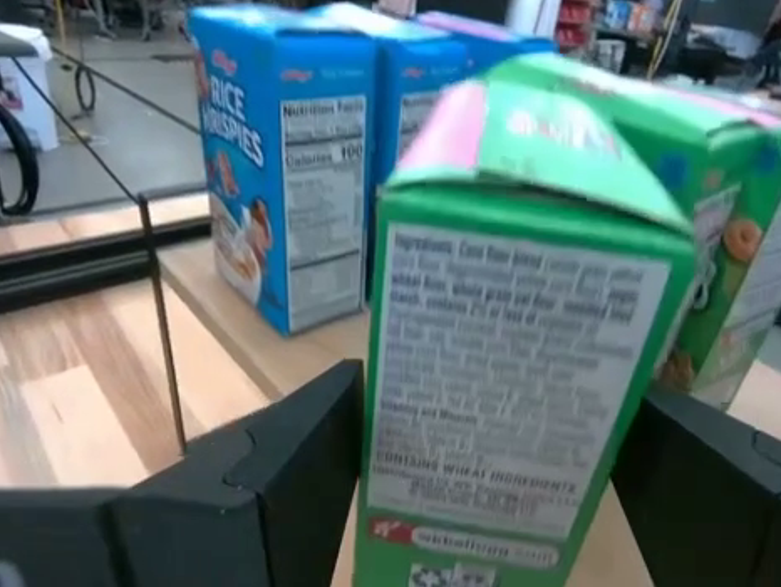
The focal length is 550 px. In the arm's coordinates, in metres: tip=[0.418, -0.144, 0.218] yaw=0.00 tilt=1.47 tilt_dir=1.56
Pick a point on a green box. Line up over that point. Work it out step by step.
Green box: pixel (518, 324)
Going straight down, the gripper lands at: (484, 385)
Offset right in the image ≈ 0.001 m
Offset up in the image ≈ -0.017 m (measured in the arm's xy plane; from this camera angle, the point appears above the landing spot)
Image right, in the arm's axes = (cos(yaw), sin(yaw)) = (cos(0.00), sin(0.00)) = (1.000, 0.000)
Image up, in the arm's axes = (-sin(yaw), cos(yaw)) = (0.000, 1.000)
Move = offset right × image right + offset up × image up = 0.001 × (1.000, 0.000) + (-0.017) × (0.000, 1.000) = (0.001, -0.017) m
Target = tip + move = (0.418, -0.144) + (0.001, -0.017) = (0.419, -0.161) m
Length of the move = √(0.001² + (-0.017)²) = 0.017 m
Lined up before the move (within 0.02 m)? 0.017 < 0.02, so yes
